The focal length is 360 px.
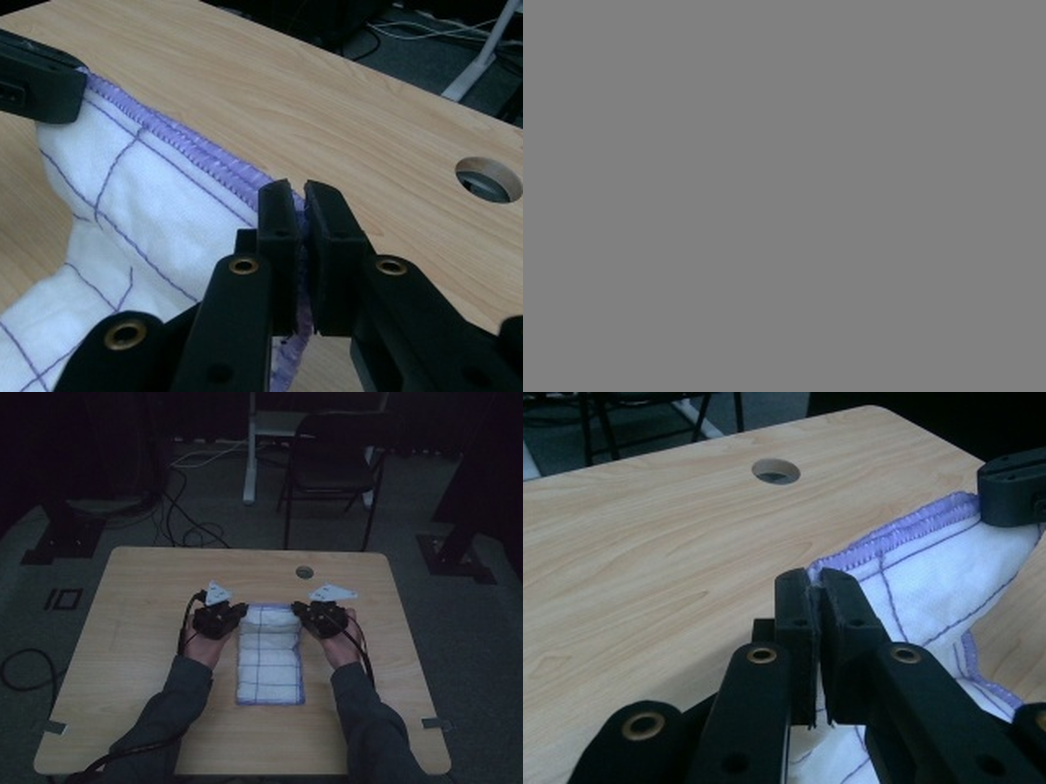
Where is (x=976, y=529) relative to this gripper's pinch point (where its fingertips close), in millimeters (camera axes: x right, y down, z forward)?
(76, -33, 43)

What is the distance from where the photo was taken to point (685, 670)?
206 mm

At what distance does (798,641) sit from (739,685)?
0.020 metres

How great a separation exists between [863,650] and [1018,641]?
0.770ft

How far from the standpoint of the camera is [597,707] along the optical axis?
0.610ft

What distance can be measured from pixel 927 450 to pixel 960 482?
7.3 cm

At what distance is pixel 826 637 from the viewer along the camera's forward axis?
0.087 metres

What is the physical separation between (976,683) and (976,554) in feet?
0.343

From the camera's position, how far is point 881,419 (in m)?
0.486

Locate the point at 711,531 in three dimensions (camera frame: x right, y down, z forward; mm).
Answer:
(-60, -46, 289)

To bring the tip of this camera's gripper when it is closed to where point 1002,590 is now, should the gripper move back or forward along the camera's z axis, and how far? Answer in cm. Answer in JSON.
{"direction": "forward", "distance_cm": 4.7}

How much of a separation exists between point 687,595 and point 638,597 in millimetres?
32

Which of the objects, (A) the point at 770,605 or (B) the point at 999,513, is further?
(A) the point at 770,605

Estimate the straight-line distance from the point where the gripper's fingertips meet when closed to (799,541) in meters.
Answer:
0.187

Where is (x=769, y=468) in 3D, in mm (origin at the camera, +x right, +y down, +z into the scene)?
(-17, -130, 385)

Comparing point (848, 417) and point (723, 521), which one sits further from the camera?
point (848, 417)

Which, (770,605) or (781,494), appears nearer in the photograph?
(770,605)

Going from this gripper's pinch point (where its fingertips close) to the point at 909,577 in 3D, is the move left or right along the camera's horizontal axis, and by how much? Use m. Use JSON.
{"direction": "right", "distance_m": 0.034}

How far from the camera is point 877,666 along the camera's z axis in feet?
0.232

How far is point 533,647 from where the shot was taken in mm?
203

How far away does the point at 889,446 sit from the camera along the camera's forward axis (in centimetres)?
43.2

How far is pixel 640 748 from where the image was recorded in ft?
0.172

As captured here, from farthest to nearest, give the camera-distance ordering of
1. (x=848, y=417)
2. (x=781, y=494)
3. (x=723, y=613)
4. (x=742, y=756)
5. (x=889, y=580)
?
(x=848, y=417) > (x=781, y=494) > (x=723, y=613) > (x=889, y=580) > (x=742, y=756)

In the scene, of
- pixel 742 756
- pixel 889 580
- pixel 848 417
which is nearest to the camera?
pixel 742 756

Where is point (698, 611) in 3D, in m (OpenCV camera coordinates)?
(-0.057, 0.016, 0.235)

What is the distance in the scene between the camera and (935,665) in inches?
2.68

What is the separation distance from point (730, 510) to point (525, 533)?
0.157 meters
